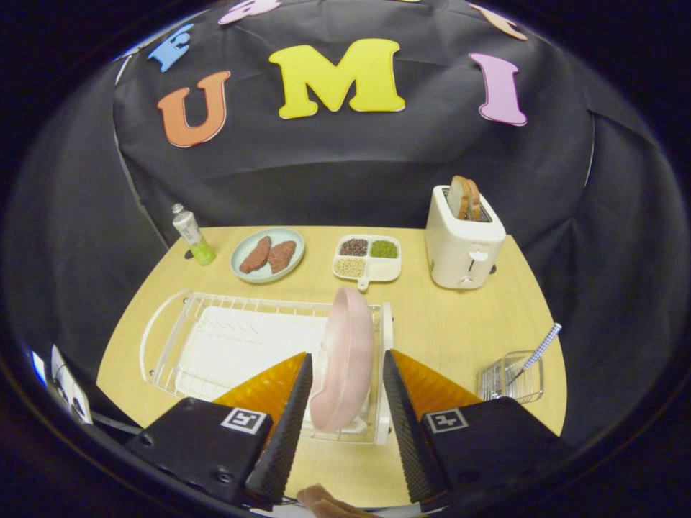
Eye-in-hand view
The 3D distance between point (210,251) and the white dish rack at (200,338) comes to 31 cm.
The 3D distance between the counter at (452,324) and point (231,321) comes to 44 cm.
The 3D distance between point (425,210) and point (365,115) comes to 39 cm.
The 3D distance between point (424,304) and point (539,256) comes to 76 cm.
